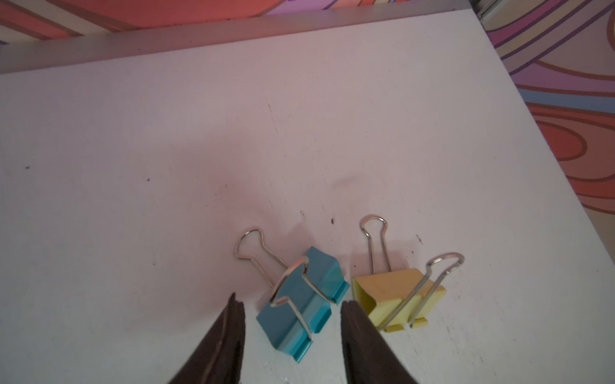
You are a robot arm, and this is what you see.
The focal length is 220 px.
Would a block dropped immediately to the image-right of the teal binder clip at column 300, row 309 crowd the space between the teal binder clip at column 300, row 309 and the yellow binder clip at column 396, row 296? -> Yes
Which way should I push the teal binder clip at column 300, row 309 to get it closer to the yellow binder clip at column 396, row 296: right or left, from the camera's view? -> Right
